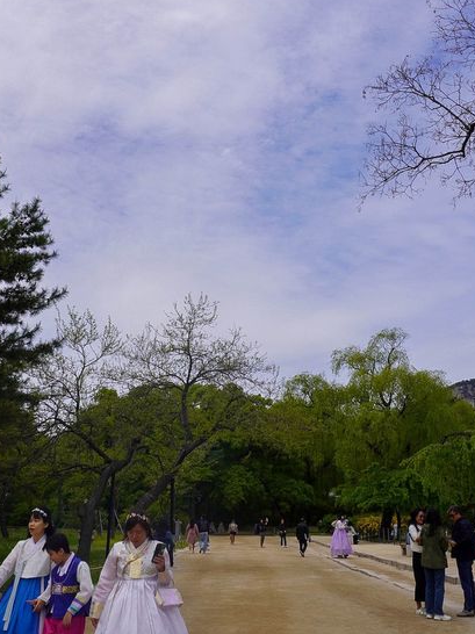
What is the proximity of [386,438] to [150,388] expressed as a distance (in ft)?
87.9

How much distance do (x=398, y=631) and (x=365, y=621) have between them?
117 cm

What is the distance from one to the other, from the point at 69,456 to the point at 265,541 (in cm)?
2914

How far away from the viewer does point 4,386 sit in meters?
22.9

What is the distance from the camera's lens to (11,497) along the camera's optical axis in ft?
189

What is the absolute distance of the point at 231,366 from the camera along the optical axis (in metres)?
27.1

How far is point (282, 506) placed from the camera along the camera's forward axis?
6768 cm

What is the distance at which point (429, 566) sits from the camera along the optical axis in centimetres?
1239

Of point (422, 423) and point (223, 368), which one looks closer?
point (223, 368)

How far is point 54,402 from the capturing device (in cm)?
2520

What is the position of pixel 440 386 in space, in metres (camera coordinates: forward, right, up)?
(50.77, 13.86, -4.69)

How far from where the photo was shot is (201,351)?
2763 centimetres

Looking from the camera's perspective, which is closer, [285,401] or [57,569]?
[57,569]

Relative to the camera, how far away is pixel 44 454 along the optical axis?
2527cm

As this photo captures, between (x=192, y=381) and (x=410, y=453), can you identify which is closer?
(x=192, y=381)

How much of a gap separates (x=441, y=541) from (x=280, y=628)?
2952mm

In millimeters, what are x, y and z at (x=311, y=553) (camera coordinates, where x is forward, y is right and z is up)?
(37510, 3699, -11756)

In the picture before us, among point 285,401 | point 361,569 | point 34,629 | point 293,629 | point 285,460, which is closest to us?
point 34,629

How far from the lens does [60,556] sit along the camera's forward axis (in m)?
6.61

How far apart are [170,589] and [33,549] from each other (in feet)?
4.59

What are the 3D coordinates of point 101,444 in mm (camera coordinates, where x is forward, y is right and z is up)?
(27522, -5032, -4691)

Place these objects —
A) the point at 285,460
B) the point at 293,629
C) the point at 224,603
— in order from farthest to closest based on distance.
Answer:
the point at 285,460 > the point at 224,603 > the point at 293,629

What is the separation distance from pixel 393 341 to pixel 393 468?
9.61 m
